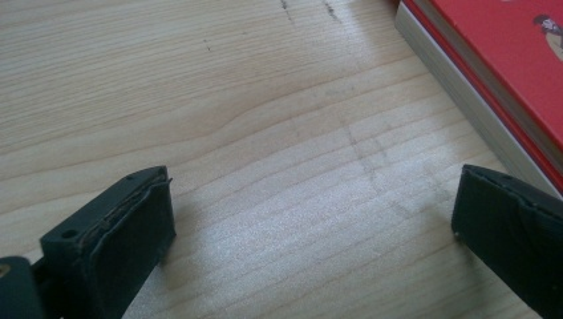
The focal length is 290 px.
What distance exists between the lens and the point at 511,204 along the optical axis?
67 millimetres

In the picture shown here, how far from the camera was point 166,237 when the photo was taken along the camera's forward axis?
0.291 feet

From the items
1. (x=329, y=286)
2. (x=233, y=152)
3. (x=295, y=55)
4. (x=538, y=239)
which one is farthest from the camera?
(x=295, y=55)

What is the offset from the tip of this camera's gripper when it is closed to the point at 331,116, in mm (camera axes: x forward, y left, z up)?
(4, -10, 25)

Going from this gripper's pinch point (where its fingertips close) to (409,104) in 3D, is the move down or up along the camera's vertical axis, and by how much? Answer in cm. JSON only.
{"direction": "up", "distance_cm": 3.0}

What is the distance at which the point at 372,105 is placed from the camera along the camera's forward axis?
119 mm

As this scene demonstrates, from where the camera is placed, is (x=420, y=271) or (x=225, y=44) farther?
(x=225, y=44)

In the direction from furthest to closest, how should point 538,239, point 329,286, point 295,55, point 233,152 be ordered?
point 295,55
point 233,152
point 329,286
point 538,239

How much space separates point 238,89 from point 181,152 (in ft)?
0.118

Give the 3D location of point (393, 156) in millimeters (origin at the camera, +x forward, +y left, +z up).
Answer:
(109, -42, 1)

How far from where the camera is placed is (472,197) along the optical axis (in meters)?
0.078

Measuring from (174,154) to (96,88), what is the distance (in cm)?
5.2

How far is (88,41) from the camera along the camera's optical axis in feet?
0.453

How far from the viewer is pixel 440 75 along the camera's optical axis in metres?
0.122

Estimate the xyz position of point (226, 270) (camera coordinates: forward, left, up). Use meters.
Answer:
(0.093, 0.018, -0.036)

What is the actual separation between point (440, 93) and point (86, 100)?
151 mm

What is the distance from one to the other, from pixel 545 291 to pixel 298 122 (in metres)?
0.086

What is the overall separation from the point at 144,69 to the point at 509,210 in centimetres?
14.2

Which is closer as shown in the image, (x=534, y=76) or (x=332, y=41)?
(x=534, y=76)

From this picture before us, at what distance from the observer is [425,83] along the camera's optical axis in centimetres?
12.4

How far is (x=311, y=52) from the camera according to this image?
0.133m

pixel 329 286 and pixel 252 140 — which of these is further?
pixel 252 140

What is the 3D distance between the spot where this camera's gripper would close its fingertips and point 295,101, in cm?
3.3

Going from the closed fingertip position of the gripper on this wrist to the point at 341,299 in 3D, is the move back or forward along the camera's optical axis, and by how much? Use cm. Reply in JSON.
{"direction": "back", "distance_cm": 2.5}

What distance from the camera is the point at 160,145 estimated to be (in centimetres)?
11.3

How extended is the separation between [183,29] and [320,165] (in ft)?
0.315

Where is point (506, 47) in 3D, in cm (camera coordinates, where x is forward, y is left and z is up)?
(10.3, -8.1, 4.0)
